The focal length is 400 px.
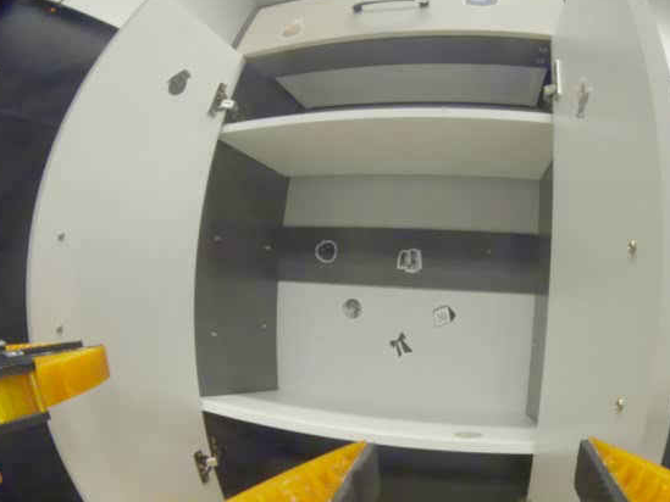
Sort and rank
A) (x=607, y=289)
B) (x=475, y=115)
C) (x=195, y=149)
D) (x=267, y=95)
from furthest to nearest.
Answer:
(x=267, y=95), (x=195, y=149), (x=475, y=115), (x=607, y=289)

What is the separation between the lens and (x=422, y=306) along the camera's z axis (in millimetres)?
716

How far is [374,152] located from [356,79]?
0.582 feet

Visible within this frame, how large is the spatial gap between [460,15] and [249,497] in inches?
24.32

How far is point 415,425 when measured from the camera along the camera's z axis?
19.19 inches

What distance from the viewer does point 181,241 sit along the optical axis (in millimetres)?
525

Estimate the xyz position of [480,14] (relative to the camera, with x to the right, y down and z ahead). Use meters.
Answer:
(0.163, -0.397, 0.443)

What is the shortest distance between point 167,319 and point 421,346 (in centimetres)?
46.1

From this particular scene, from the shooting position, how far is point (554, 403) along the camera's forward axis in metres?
0.301

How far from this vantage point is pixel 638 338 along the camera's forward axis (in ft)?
0.478

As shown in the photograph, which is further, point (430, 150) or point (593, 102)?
point (430, 150)

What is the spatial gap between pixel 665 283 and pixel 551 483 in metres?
0.279

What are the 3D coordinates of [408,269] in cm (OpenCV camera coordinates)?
(13.9, 4.1, 73.4)

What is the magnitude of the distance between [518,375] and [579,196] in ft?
1.597

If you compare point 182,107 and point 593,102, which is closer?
point 593,102

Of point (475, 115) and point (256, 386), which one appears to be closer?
point (475, 115)

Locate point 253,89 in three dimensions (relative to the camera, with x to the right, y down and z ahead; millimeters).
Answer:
(-166, -317, 633)

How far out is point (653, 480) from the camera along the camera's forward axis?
70 millimetres

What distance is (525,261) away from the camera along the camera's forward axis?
654mm

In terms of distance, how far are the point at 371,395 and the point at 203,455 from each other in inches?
14.43

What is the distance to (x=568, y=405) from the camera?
0.260 meters

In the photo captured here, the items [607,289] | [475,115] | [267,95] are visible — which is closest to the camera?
[607,289]

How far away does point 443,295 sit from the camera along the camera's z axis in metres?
0.704
